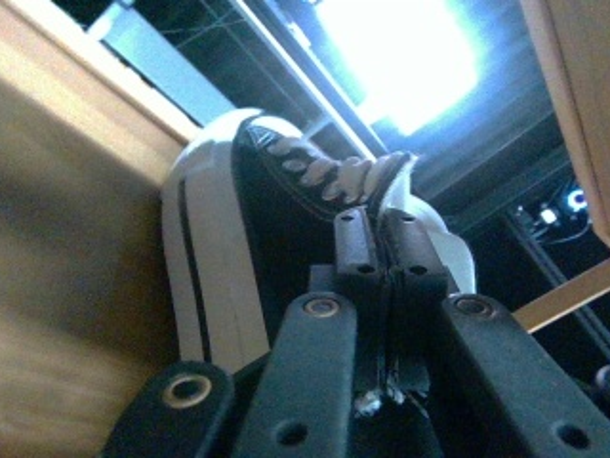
larger camera distance the spot at pixel [258, 75] or the rack at pixel [37, 220]: the spot at pixel [258, 75]
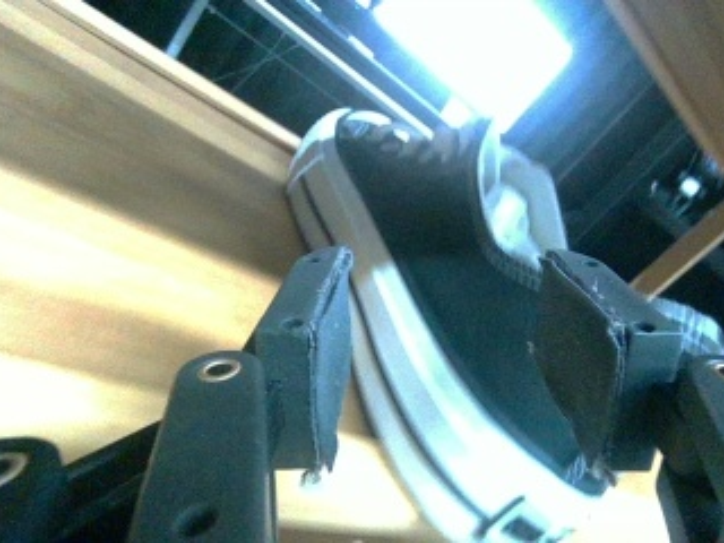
larger camera distance the shelf at pixel [87, 225] or the spot at pixel [247, 53]: the spot at pixel [247, 53]
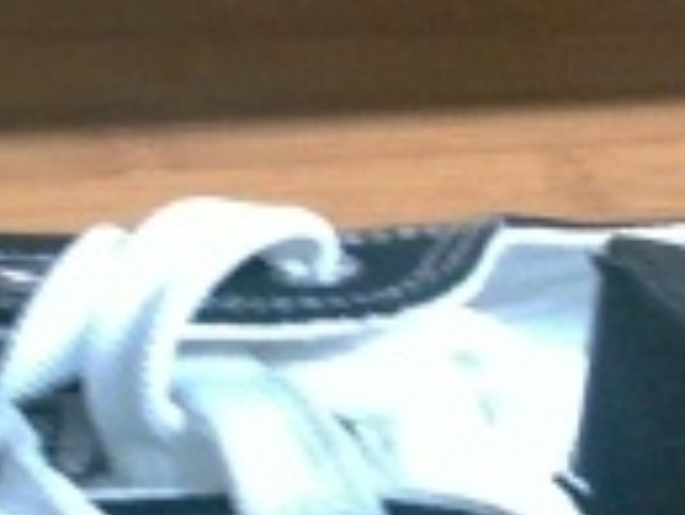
larger camera distance the spot at pixel [13, 507] or the spot at pixel [634, 13]: the spot at pixel [634, 13]
